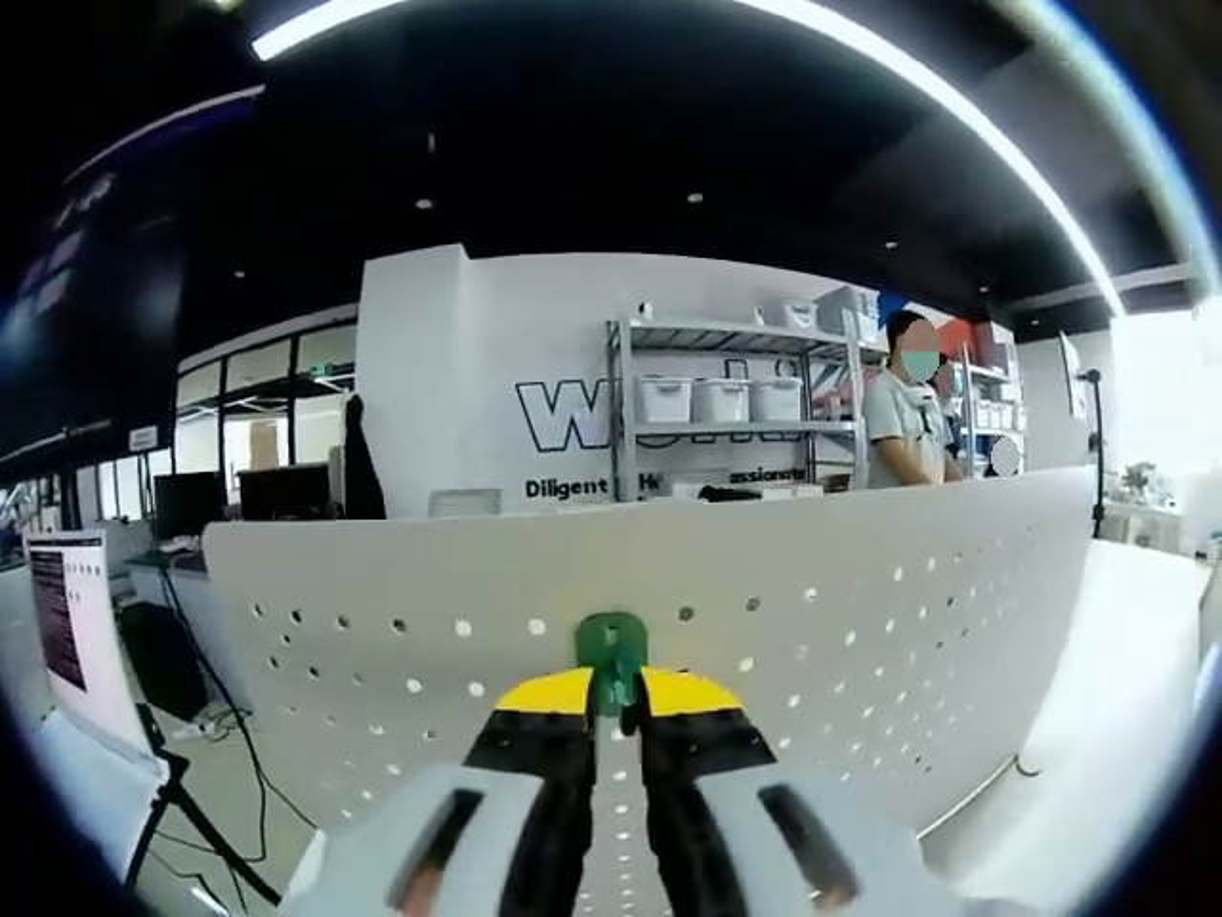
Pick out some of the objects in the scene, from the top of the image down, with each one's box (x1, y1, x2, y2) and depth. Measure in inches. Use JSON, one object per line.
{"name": "white storage bin", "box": [817, 287, 878, 344], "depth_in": 86.6}
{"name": "white storage bin", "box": [766, 300, 817, 332], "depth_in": 91.0}
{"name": "metal shelving unit", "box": [605, 317, 886, 502], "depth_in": 79.0}
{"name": "white storage bin", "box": [750, 376, 802, 422], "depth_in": 87.7}
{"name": "white storage bin", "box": [636, 376, 691, 424], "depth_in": 81.4}
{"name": "white storage bin", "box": [691, 378, 750, 424], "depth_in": 85.9}
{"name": "black computer monitor", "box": [239, 464, 334, 522], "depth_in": 92.8}
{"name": "white perforated board", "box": [204, 470, 1092, 913], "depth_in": 5.9}

